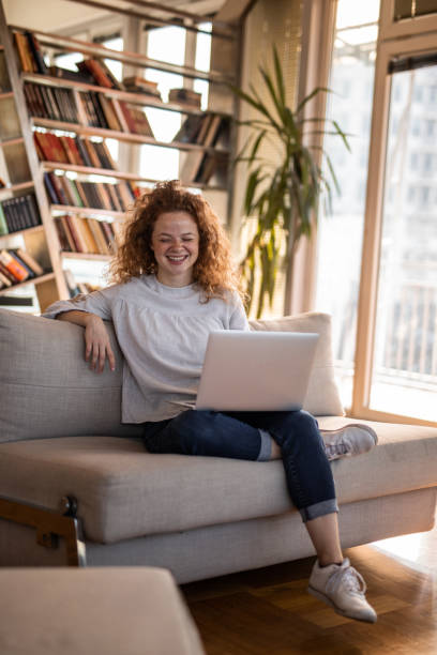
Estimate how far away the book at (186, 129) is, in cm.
525.0
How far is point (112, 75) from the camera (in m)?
4.883
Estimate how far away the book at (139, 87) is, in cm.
500.8
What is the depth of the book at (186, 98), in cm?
519.5
